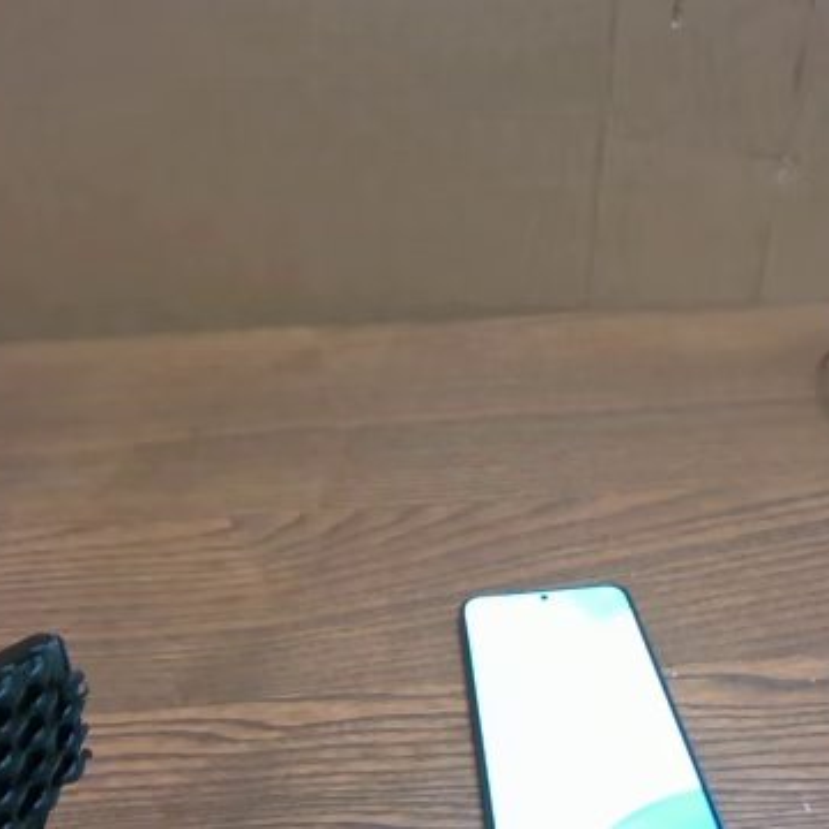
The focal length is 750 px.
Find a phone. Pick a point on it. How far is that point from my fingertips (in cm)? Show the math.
Where the fingertips would meet: at (441, 681), depth ≈ 9.5 cm
Phone: at (588, 763), depth ≈ 26.2 cm
Forward = object depth - fingertip depth = 26.2 - 9.5 = 16.7 cm
Right of the fingertips ≈ 5.0 cm
Down from the fingertips ≈ 8.8 cm
Distance = √(forward² + right² + down²) = √(16.7² + 5.0² + 8.8²) = 19.5 cm
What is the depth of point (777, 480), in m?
0.41
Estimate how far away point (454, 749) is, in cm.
27.5
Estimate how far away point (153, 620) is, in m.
0.33
